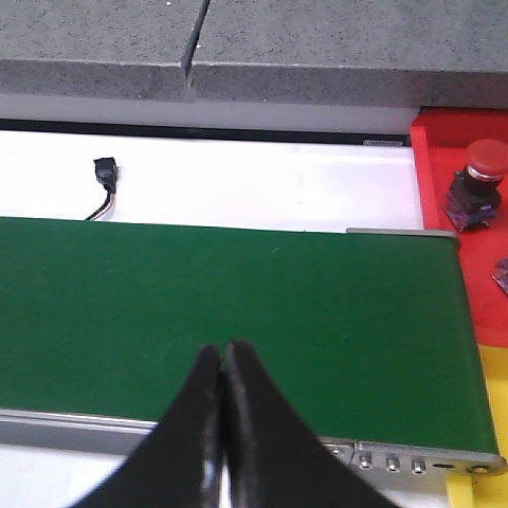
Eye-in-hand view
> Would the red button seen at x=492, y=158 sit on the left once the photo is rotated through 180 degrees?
yes
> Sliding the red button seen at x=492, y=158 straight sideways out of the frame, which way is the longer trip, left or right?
left
